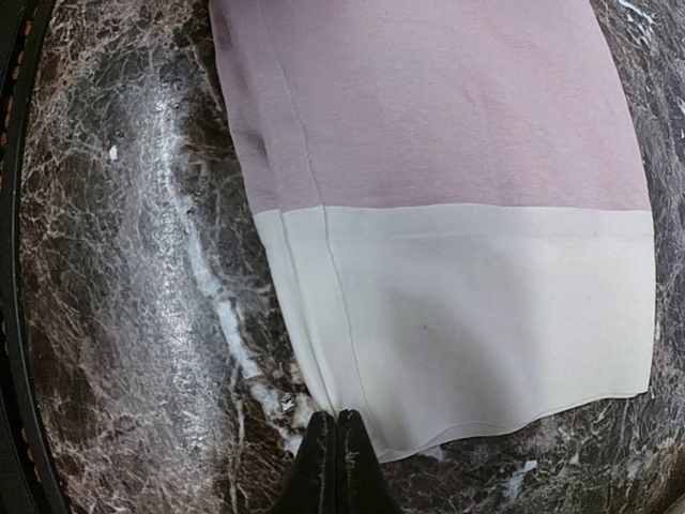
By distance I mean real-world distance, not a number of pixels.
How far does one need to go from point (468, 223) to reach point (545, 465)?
100 mm

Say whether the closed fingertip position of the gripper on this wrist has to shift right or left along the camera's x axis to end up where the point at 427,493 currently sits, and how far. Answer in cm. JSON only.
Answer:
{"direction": "right", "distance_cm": 2.2}

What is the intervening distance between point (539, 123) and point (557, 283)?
0.060 m

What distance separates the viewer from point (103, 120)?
102mm

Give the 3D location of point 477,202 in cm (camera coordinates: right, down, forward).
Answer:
(4.8, -1.8, 11.3)

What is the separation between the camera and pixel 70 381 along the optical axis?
0.313 ft

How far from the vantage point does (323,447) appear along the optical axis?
0.250 ft

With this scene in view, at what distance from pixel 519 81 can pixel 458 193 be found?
0.056 m

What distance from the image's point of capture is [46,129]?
0.100m

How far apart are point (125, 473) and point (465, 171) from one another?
153 mm

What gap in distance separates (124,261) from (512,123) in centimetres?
13.9

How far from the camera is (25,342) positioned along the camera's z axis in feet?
0.309

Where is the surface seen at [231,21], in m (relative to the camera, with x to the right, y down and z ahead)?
(-0.035, -0.082, 0.107)

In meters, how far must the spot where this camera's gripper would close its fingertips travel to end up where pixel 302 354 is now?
0.027

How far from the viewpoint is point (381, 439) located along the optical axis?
4.05 inches

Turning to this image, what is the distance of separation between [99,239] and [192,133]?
1.77 inches

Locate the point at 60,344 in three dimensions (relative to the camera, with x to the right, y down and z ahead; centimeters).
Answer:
(-9.0, 2.9, 9.6)

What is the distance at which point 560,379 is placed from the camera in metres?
0.112

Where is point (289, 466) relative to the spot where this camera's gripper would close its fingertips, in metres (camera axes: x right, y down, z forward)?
(-0.014, 0.013, 0.008)

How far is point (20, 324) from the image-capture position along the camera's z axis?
9.4cm

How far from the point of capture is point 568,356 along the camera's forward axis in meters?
0.112

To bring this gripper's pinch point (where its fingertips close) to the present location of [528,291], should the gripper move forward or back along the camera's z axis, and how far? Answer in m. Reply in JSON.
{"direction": "forward", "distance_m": 0.019}
